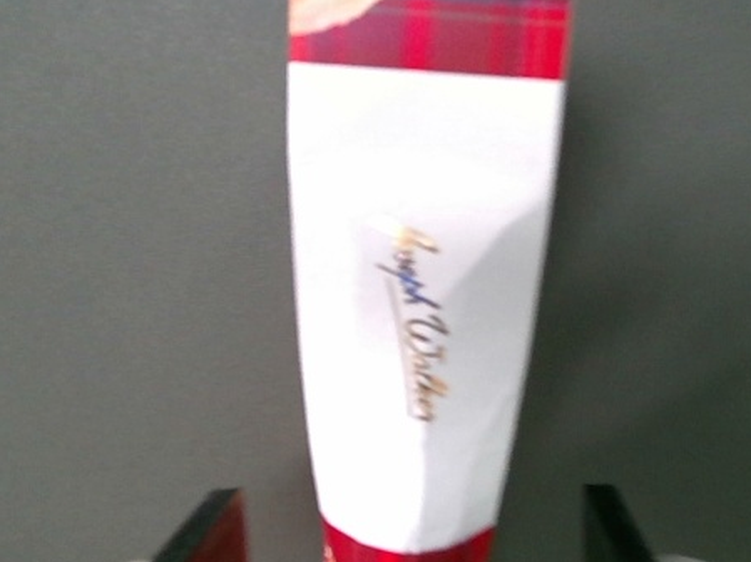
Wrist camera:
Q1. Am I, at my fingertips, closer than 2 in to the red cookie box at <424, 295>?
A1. nope

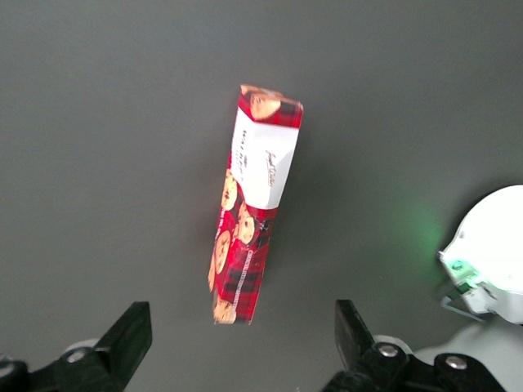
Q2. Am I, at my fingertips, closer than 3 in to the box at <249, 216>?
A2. nope

